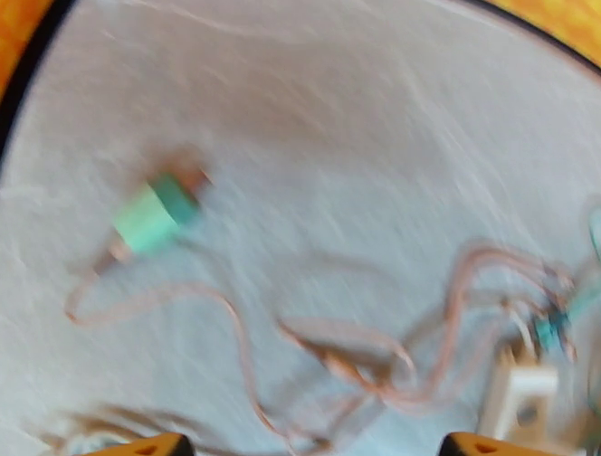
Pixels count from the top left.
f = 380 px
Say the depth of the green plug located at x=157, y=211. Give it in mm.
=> ~203 mm
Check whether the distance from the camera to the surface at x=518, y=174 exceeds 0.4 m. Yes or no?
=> no
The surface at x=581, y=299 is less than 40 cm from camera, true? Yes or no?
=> yes
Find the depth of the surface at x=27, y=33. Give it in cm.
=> ~26.0 cm
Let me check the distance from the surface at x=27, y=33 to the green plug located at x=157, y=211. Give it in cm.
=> ~28.2 cm
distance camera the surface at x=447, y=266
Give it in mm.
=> ~251 mm
